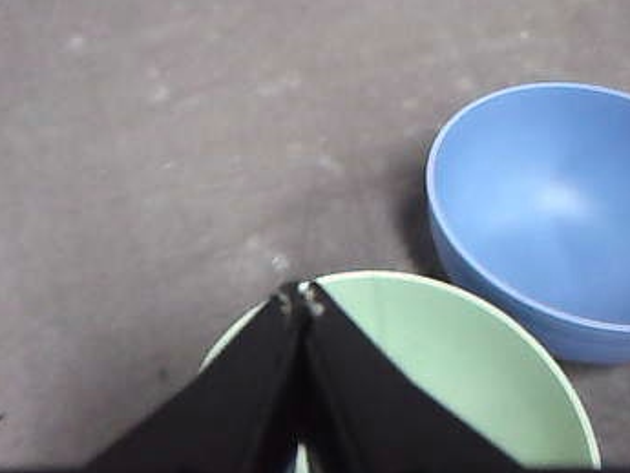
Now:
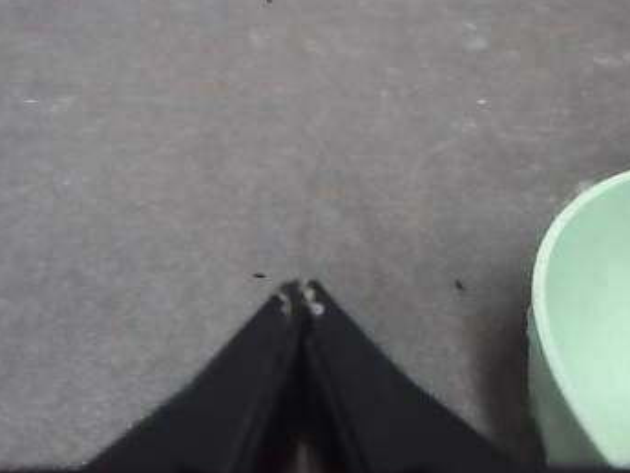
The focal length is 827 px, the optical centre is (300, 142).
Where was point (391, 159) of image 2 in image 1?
[97, 256]
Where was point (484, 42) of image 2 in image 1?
[166, 91]
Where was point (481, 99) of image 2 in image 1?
[167, 163]
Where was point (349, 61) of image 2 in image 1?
[48, 145]
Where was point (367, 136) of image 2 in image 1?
[74, 234]
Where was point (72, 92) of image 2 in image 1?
out of view
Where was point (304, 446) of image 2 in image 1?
on the gripper
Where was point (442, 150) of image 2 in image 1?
[139, 233]
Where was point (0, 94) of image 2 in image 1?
out of view
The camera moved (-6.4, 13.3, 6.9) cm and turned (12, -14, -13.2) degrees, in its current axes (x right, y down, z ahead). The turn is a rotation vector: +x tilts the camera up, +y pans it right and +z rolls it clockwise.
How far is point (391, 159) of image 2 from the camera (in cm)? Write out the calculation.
Match in image 1: (97, 256)
Lens distortion: small
Without the rotation = (97, 256) rotated by (-12, 14, 13.2) degrees = (256, 405)
Parallax in y = 405 - 159 = 246 px
Pixels from centre = 405 - 142 = 263 px
Depth = (focal length * move down - pixels from centre * move ahead) / parallax = (827 * 13.3 - 263 * 6.9) / 246 = (10999.1 - 1814.7) / 246 = 9184.4 / 246 = 37.3 cm
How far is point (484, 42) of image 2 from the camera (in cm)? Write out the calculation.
Match in image 1: (166, 91)
Lens distortion: small
Without the rotation = (166, 91) rotated by (-12, 14, 13.2) degrees = (363, 258)
Parallax in y = 258 - 42 = 216 px
Pixels from centre = 258 - 142 = 116 px
Depth = (focal length * move down - pixels from centre * move ahead) / parallax = (827 * 13.3 - 116 * 6.9) / 216 = (10999.1 - 800.4) / 216 = 10198.7 / 216 = 47.2 cm
